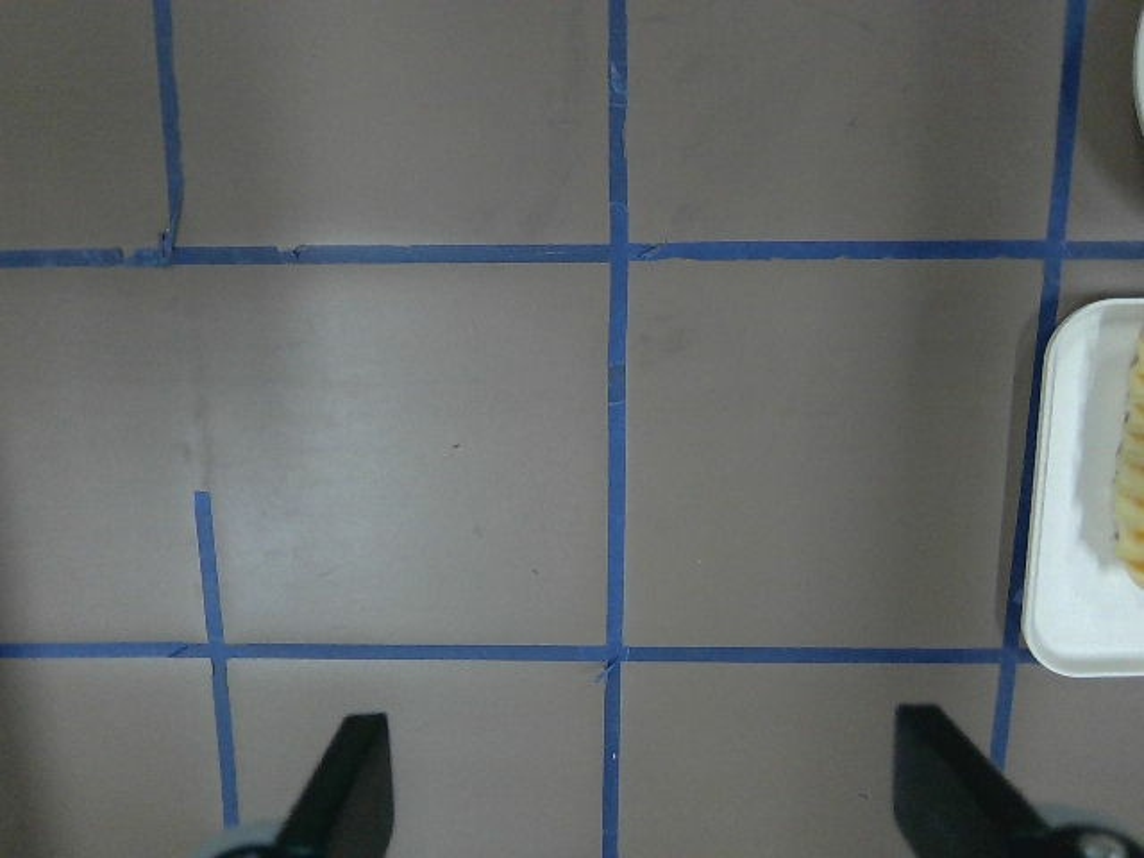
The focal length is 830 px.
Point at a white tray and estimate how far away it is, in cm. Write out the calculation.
Location: (1082, 624)
Edge pixels: (1083, 310), (1083, 674)
Size in the image = 674 - 310 = 364 px
Physical size ~ 21.9 cm
Depth = focal length * physical size / size in the image = 830 * 21.9 / 364 = 49.9 cm
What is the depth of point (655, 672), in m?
0.51
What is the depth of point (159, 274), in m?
0.47
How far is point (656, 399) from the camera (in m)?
0.47
